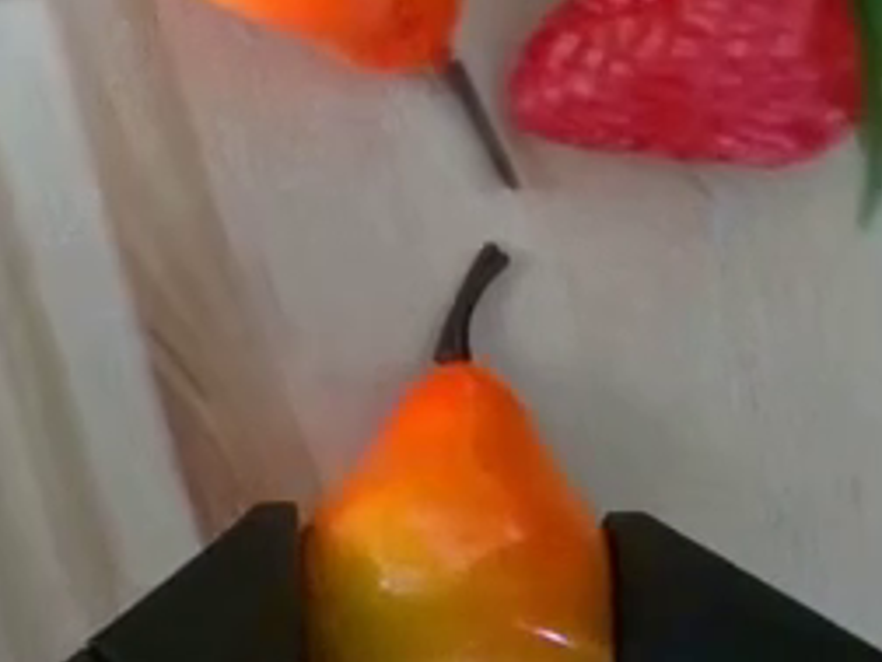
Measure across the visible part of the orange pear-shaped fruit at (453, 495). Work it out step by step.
True size ≈ 2.2 cm
Opposite edges: (327, 495), (579, 495)
Size in pixels = 579 - 327 = 252 px
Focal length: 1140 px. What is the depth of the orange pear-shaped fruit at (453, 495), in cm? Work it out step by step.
Depth = focal length × true size / size in pixels = 1140 × 2.2 / 252 = 10.0 cm
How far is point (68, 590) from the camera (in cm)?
11.5
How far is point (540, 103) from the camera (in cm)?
11.7
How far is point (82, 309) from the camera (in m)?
0.115
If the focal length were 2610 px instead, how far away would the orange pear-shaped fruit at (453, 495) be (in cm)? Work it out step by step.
Depth = focal length × true size / size in pixels = 2610 × 2.2 / 252 = 22.8 cm
